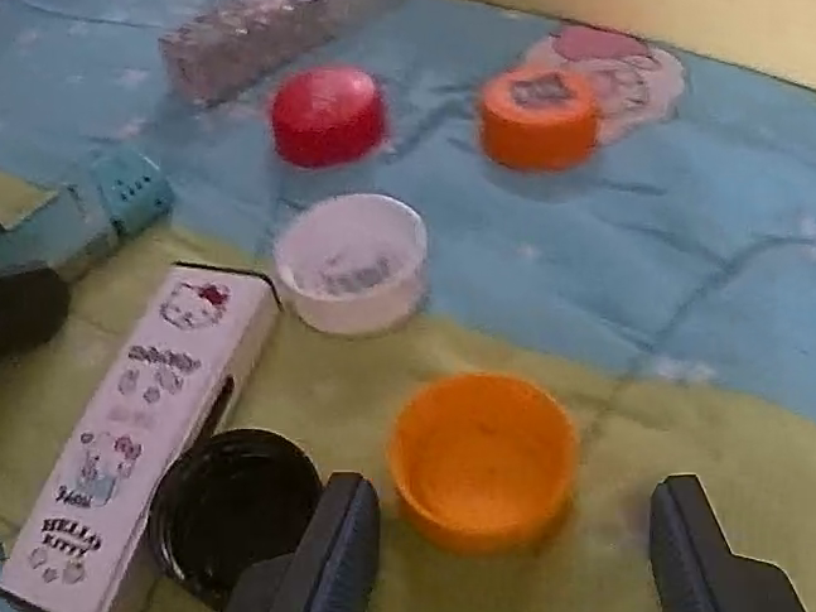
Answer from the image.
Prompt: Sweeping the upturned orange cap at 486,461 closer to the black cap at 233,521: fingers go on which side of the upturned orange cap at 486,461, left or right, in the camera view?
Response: Right

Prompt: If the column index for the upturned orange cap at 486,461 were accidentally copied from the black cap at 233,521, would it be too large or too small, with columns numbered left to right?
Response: Too small

